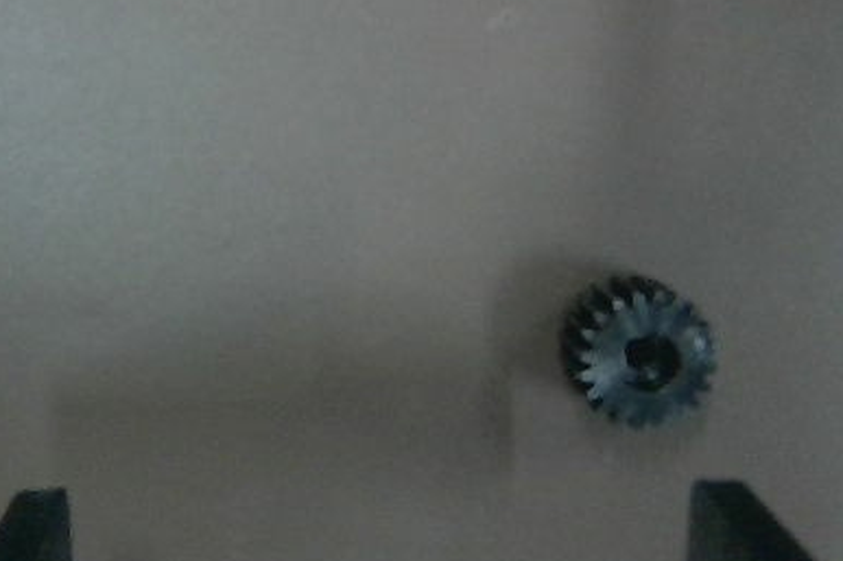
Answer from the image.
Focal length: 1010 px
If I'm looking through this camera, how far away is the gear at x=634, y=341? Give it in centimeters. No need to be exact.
The gear at x=634, y=341 sits about 16cm away.
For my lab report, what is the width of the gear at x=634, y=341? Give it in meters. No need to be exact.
Somewhere near 0.02m.
